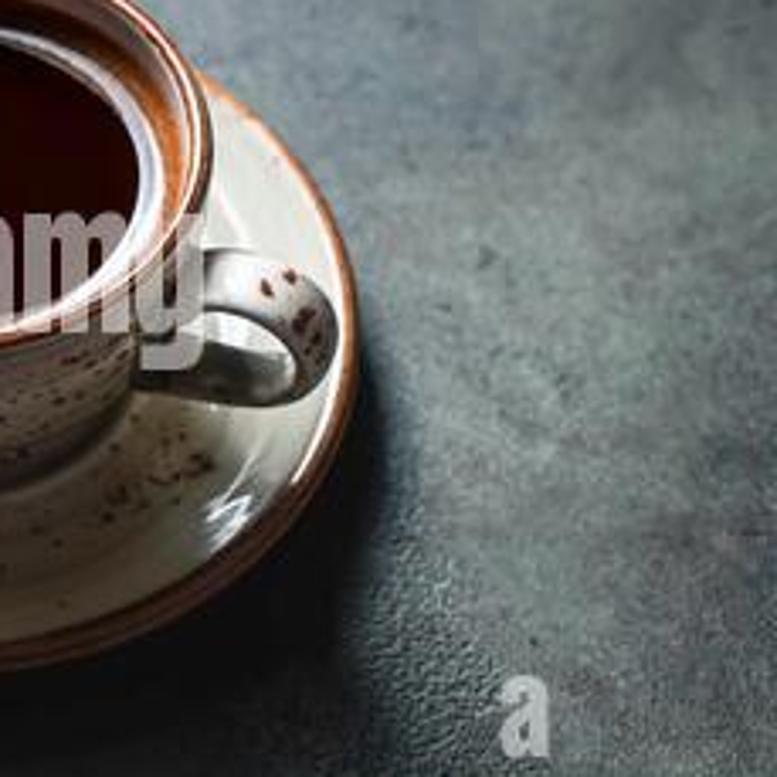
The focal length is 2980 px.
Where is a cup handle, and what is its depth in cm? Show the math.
Position in the image: (262, 310)
Endpoints: (137, 388), (320, 290)
Size in pixels = √((320 - 137)² + (388 - 290)²) = 208 px
Physical size ≈ 3.7 cm
Depth = focal length × physical size / size in pixels = 2980 × 3.7 / 208 = 53.0 cm
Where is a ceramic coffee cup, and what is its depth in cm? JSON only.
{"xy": [32, 354], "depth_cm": 51.9}
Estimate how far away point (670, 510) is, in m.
0.603
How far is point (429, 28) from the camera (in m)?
0.671
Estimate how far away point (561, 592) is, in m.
0.593
